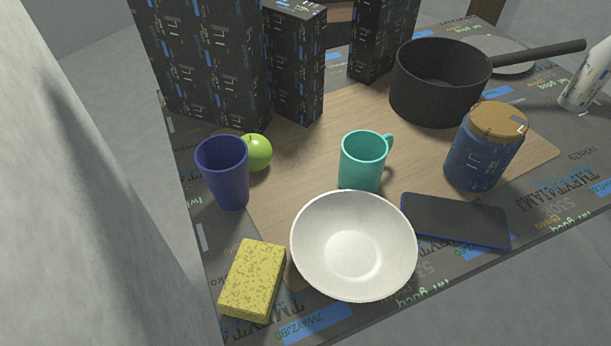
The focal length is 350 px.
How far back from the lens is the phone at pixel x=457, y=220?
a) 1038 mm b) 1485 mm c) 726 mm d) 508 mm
d)
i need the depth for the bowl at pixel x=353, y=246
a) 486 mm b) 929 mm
a)
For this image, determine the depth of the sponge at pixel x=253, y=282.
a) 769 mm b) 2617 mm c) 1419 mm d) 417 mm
d)
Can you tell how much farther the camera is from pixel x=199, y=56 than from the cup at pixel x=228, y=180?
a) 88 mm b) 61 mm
a)
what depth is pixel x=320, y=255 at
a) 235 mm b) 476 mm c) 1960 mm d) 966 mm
b)
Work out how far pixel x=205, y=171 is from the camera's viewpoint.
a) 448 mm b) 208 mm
a)
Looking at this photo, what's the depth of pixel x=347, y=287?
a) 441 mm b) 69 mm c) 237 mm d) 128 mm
a)
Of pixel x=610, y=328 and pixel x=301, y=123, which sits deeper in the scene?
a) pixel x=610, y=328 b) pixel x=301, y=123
a)
